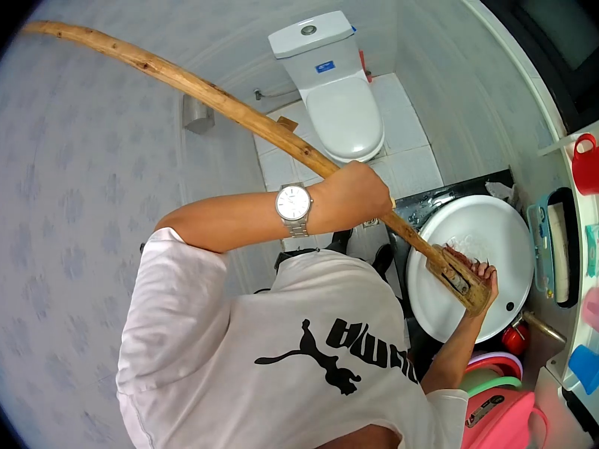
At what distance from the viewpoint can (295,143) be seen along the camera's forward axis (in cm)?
26.3

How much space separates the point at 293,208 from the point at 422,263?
514mm

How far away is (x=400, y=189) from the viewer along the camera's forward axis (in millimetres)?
1332

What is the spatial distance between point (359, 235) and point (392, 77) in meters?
1.152

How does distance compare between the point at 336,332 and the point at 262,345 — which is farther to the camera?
the point at 336,332

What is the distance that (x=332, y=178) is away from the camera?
0.267 meters

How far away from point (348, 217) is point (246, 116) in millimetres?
170

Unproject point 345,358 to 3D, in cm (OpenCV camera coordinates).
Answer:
(5.2, 15.4, 22.8)

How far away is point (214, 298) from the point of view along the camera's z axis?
0.828 ft

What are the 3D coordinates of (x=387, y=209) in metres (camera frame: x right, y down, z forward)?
(0.117, -0.020, 0.292)

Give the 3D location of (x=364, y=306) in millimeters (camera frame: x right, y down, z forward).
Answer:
(104, 134, 348)

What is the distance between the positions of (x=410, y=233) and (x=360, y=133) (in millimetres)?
838

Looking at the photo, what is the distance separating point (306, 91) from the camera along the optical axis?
104.3 centimetres

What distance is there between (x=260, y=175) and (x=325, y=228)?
1.350 metres

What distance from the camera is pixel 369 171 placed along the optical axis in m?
0.275

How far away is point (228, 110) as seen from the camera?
227mm

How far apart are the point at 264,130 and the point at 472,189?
65.0 cm

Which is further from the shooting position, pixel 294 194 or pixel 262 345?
pixel 294 194

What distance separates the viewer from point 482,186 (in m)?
0.542

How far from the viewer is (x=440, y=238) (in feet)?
2.049
